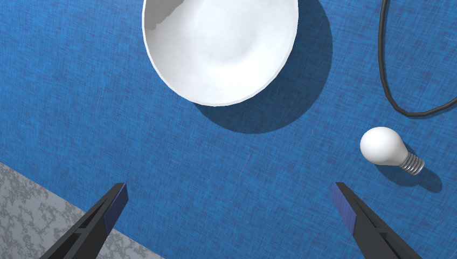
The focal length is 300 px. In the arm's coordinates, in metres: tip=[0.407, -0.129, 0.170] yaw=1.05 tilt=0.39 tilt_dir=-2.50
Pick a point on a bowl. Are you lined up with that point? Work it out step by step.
Bowl: at (219, 46)
Spot straight below the gripper: (301, 112)
Offset right in the picture ≈ -0.096 m
Offset up in the picture ≈ 0.073 m
Picture right, in the arm's axes = (cos(yaw), sin(yaw)) = (cos(1.05), sin(1.05)) = (0.498, 0.867)
Picture up, in the arm's axes = (-sin(yaw), cos(yaw)) = (-0.867, 0.498)
Move = offset right * picture right + offset up * picture up = -0.096 * (0.498, 0.867) + 0.073 * (-0.867, 0.498) = (-0.111, -0.047) m
Target = tip + move = (0.407, -0.129) + (-0.111, -0.047) = (0.296, -0.176) m
Length of the move = sqrt((-0.111)^2 + (-0.047)^2) = 0.121 m
Lined up (within 0.02 m)? 0.121 >= 0.02, so no
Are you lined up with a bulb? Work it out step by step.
Bulb: at (388, 150)
Spot straight below the gripper: (301, 112)
Offset right in the picture ≈ 0.083 m
Offset up in the picture ≈ -0.026 m
Picture right, in the arm's axes = (cos(yaw), sin(yaw)) = (cos(1.05), sin(1.05)) = (0.498, 0.867)
Picture up, in the arm's axes = (-sin(yaw), cos(yaw)) = (-0.867, 0.498)
Move = offset right * picture right + offset up * picture up = 0.083 * (0.498, 0.867) + (-0.026) * (-0.867, 0.498) = (0.064, 0.059) m
Target = tip + move = (0.407, -0.129) + (0.064, 0.059) = (0.471, -0.070) m
Length of the move = sqrt(0.064^2 + 0.059^2) = 0.087 m
Lined up (within 0.02 m)? 0.087 >= 0.02, so no
